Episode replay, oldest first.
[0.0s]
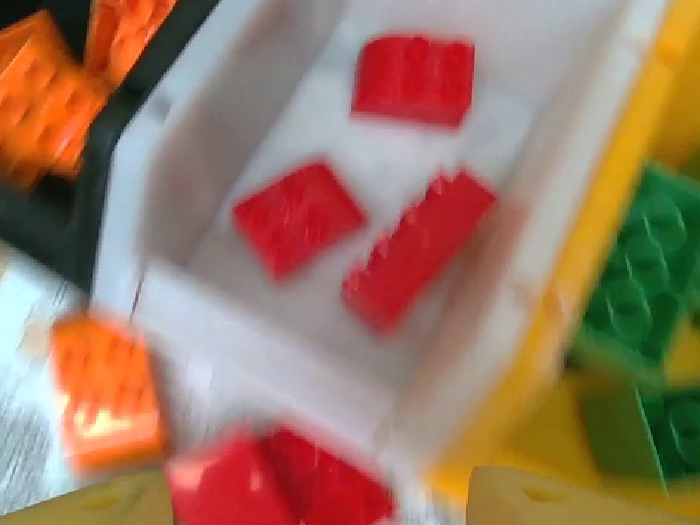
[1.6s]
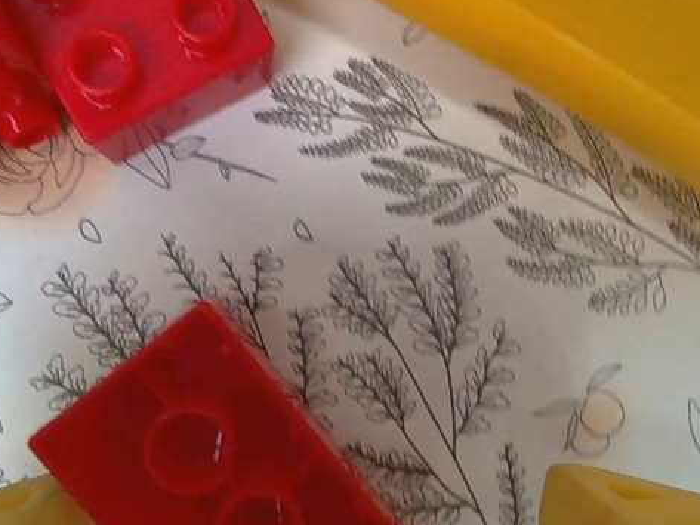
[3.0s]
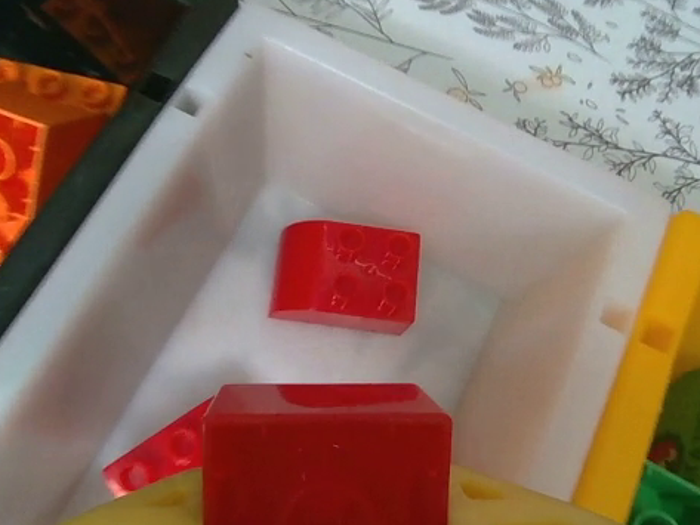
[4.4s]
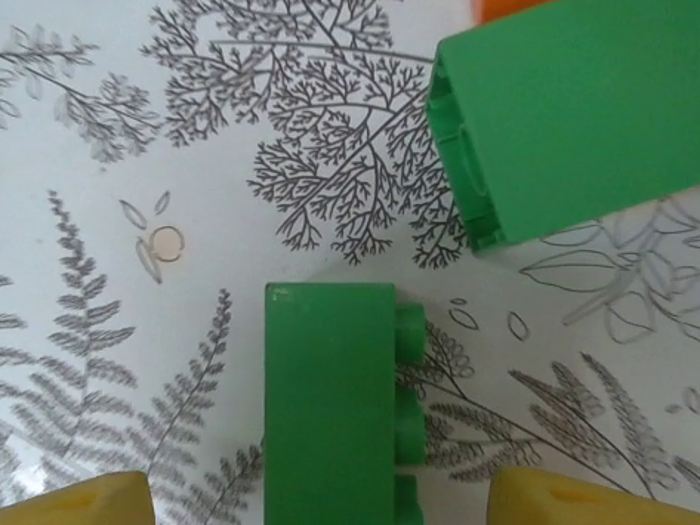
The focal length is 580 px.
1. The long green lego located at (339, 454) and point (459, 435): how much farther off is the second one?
0.029 metres
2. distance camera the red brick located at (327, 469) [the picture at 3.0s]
0.066 metres
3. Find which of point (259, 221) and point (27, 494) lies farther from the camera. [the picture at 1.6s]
point (259, 221)
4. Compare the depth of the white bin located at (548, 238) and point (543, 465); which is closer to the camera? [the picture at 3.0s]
point (543, 465)
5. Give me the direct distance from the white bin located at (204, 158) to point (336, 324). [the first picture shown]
0.079 metres
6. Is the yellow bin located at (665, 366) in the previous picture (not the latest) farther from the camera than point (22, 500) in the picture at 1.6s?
yep
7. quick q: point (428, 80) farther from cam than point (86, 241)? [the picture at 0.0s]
yep
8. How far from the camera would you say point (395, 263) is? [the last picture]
0.115 metres
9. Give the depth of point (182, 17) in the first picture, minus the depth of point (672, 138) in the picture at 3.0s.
-0.081 metres
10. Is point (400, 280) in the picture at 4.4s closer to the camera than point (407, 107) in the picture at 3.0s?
yep
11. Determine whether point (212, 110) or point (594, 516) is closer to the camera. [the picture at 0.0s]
point (594, 516)
